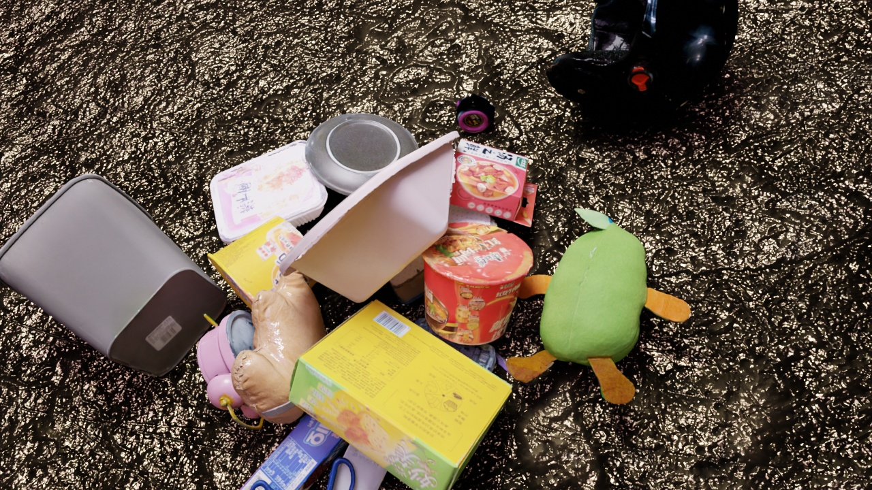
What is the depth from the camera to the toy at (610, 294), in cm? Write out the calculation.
Edge pixels: (625, 230), (520, 381)
True size across the line of sight ≈ 22.7 cm
Size in the image = √((625 - 520)² + (381 - 230)²) = 184 px
Focal length ≈ 630 px
Depth = focal length × true size / size in the image = 630 × 22.7 / 184 = 77.7 cm
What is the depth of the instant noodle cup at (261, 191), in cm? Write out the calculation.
Edge pixels: (217, 229), (324, 186)
True size across the line of sight ≈ 17.9 cm
Size in the image = √((324 - 217)² + (229 - 186)²) = 115 px
Depth = focal length × true size / size in the image = 630 × 17.9 / 115 = 98.1 cm
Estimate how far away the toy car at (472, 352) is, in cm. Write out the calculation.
Edge pixels: (420, 318), (495, 366)
True size across the line of sight ≈ 11.5 cm
Size in the image = √((495 - 420)² + (366 - 318)²) = 89 px
Depth = focal length × true size / size in the image = 630 × 11.5 / 89 = 81.4 cm
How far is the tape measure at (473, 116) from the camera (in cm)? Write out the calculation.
Edge pixels: (475, 94), (475, 133)
True size across the line of sight ≈ 6.0 cm
Size in the image = 133 - 94 = 39 px
Depth = focal length × true size / size in the image = 630 × 6.0 / 39 = 96.9 cm
